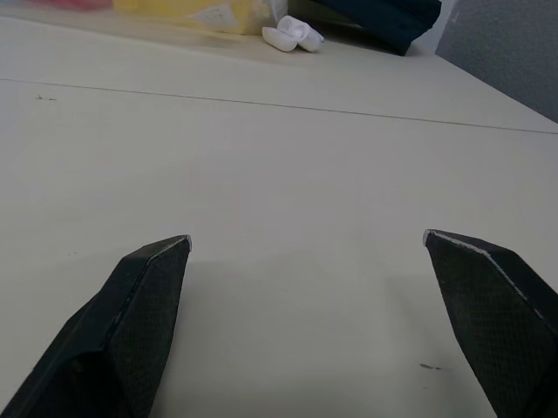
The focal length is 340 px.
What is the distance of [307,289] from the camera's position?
0.115 m

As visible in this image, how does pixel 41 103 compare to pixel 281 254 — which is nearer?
pixel 281 254

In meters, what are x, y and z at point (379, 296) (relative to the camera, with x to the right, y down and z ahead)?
(0.033, 0.029, 0.116)

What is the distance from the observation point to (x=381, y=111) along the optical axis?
0.264 m

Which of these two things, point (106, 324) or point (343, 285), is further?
point (343, 285)

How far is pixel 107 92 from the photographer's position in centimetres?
20.3

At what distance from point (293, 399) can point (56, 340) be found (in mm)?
56

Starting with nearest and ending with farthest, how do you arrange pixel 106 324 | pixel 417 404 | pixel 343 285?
pixel 106 324 < pixel 417 404 < pixel 343 285

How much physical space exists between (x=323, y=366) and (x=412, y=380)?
0.081ft

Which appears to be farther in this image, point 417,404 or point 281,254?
point 281,254

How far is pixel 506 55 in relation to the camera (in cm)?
49.4

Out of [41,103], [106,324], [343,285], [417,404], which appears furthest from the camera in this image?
[41,103]

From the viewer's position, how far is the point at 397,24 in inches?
16.51

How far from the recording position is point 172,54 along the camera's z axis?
27.9 centimetres

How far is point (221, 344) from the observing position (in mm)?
94

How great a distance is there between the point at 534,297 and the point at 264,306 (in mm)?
69

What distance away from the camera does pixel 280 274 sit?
0.386ft

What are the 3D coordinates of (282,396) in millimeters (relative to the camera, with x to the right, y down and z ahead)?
(0, 47, 87)

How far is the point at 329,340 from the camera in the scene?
10.1cm

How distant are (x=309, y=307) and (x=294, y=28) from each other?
0.326m

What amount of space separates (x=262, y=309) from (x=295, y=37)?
32.0cm

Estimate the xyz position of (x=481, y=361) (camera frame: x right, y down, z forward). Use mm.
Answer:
(45, 34, 75)

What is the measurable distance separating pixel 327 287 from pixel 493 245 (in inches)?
2.12
